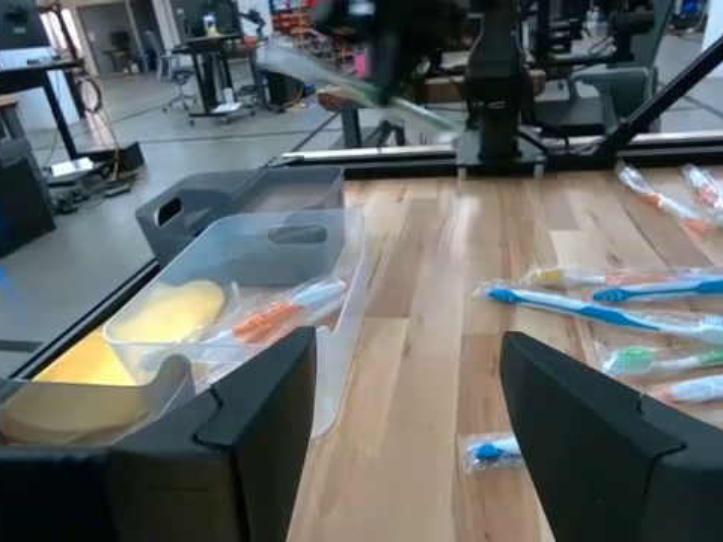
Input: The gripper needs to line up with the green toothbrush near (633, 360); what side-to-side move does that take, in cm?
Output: Around 16.4 cm to the right.
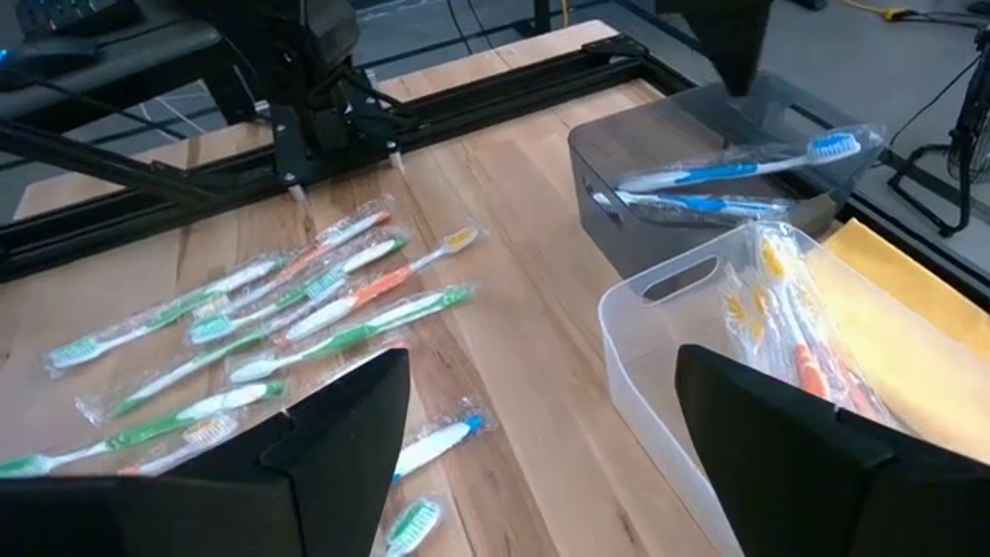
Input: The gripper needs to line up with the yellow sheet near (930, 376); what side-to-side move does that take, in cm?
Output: Around 25.2 cm to the right.
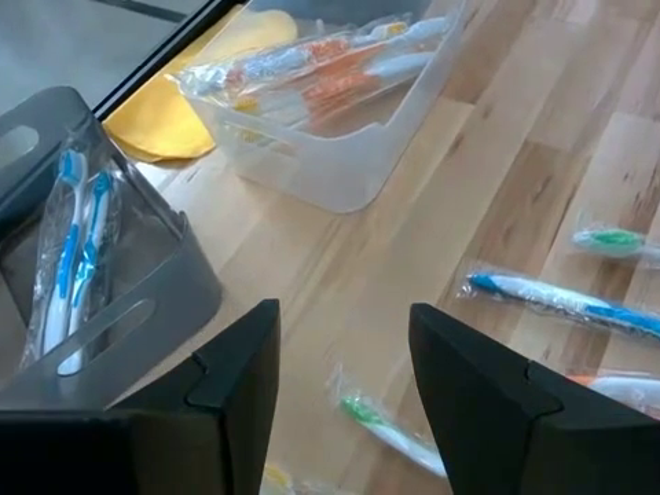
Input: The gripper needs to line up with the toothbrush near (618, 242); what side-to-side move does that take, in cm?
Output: Around 16.8 cm to the right.
